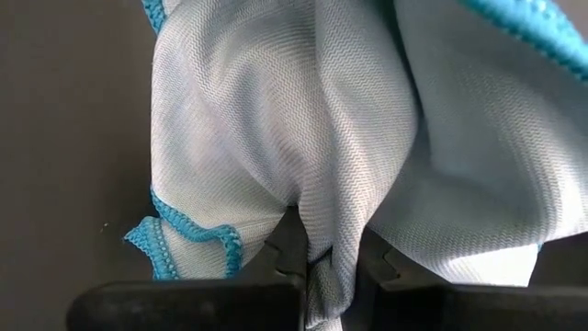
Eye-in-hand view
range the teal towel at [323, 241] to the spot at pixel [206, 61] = 6.7 centimetres
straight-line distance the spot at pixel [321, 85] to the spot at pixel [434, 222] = 5.3 centimetres
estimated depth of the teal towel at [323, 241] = 8.2 centimetres
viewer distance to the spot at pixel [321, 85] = 8.2 centimetres
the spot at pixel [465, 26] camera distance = 7.2 centimetres
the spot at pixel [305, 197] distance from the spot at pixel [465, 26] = 5.9 centimetres
